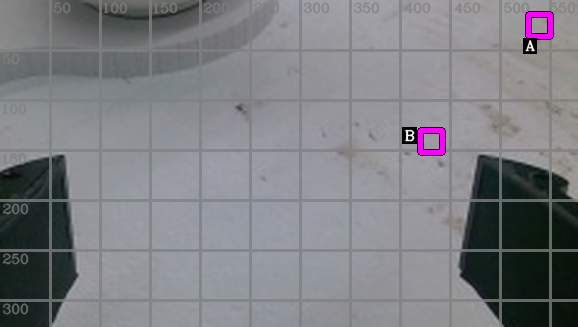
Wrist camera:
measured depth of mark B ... 24 centimetres
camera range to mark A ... 32 centimetres
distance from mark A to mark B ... 13 centimetres
